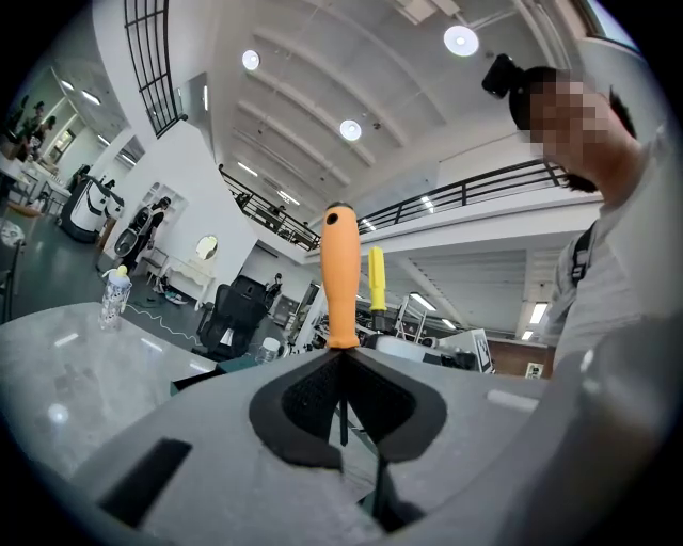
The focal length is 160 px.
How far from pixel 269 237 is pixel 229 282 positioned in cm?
228.3

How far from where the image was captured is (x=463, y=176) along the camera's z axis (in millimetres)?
2273

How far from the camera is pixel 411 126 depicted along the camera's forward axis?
3501mm

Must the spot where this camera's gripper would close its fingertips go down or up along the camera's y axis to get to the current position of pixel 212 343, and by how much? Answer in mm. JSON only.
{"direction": "down", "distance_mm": 669}

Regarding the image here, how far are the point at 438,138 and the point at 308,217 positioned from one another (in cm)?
711.6

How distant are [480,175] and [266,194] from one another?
8797mm

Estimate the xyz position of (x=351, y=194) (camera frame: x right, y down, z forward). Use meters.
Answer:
(0.391, -2.817, 5.849)

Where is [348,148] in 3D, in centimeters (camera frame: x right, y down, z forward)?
(25.2, -428.2, 500.2)

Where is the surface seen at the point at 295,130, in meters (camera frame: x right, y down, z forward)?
(-1.726, -5.136, 4.808)

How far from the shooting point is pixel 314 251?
17.391 feet

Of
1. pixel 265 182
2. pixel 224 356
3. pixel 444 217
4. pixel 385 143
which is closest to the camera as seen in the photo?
pixel 224 356

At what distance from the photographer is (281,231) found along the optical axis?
6.02m

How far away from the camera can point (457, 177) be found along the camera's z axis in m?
2.40

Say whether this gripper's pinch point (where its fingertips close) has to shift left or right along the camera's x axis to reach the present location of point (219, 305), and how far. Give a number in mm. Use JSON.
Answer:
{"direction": "left", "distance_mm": 1161}

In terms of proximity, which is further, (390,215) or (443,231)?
(390,215)

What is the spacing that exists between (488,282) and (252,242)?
526.8 centimetres

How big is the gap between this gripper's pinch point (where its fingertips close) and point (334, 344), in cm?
1.4

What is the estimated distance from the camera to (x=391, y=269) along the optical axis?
12.448 ft

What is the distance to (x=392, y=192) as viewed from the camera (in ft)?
16.55

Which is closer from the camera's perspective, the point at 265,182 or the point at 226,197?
the point at 226,197

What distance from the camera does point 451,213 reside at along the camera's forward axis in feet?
5.68

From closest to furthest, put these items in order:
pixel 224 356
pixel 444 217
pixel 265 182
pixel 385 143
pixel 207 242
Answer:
pixel 224 356 < pixel 444 217 < pixel 207 242 < pixel 385 143 < pixel 265 182

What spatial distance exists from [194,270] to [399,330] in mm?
4091

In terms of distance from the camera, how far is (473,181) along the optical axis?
192.9 centimetres

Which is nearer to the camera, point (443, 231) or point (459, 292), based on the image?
point (443, 231)

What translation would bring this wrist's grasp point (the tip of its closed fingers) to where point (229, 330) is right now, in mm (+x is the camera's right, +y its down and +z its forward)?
(-1085, 549, 1211)

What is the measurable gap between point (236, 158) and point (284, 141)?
3244 mm
